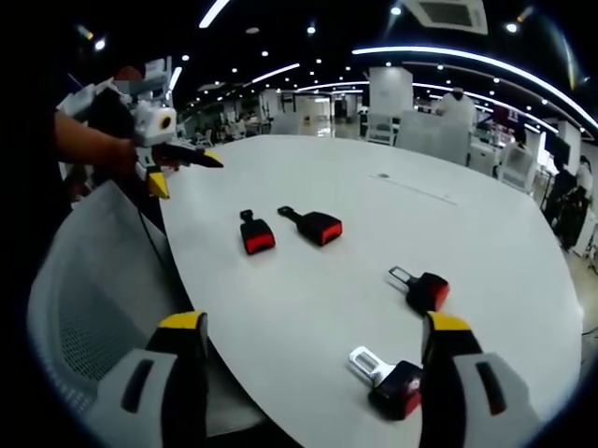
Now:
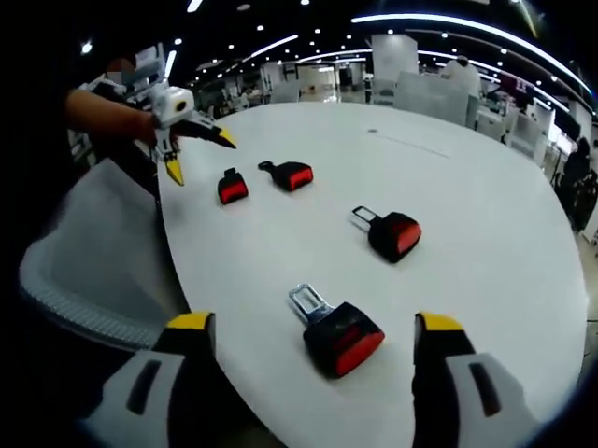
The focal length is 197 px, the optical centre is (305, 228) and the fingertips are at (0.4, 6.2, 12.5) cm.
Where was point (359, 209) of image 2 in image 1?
[394, 269]
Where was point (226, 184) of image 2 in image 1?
[251, 233]
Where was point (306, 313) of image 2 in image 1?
[369, 375]
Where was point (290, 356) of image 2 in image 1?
[353, 411]
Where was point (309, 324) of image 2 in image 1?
[373, 385]
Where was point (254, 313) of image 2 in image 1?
[312, 378]
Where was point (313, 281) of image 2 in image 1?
[364, 343]
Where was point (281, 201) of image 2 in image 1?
[312, 255]
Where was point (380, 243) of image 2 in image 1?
[417, 303]
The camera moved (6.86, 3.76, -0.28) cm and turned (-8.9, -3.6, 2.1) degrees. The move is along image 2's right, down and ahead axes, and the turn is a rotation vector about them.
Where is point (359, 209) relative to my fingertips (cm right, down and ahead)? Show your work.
Match in image 1: (394, 269)
Lens distortion: too large to triangulate
Depth by eye ≈ 24.5 cm
Right of the camera ≈ 6.9 cm
Down from the camera ≈ -2.4 cm
Offset = (right, down, depth) − fingertips = (6.9, -2.4, 24.5) − (0.4, 6.2, 12.5) = (6.5, -8.6, 12.0) cm
Is that point where the fingertips would close? no
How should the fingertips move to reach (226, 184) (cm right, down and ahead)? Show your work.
Match in image 1: (251, 233)
Lens distortion: too large to triangulate
Depth by eye ≈ 30.8 cm
Right of the camera ≈ -13.4 cm
Down from the camera ≈ -7.5 cm
Offset = (right, down, depth) − fingertips = (-13.4, -7.5, 30.8) − (0.4, 6.2, 12.5) = (-13.8, -13.7, 18.3) cm
Is that point where the fingertips would close? no
